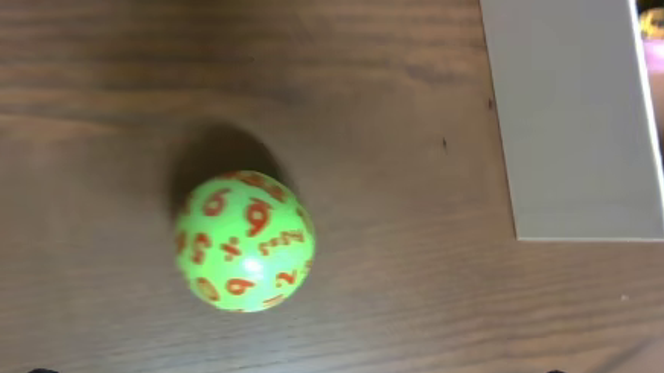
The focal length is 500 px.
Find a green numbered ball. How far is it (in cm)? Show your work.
Location: (245, 232)
Edges: (245, 171), (245, 311)
Apparent span = 311 - 171 = 140 px
Real span: about 6.2 cm
Distance = focal length * real span / apparent span = 500 * 6.2 / 140 = 22.1 cm
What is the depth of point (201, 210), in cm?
21.2
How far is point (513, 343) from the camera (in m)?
0.29
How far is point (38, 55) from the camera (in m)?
0.26
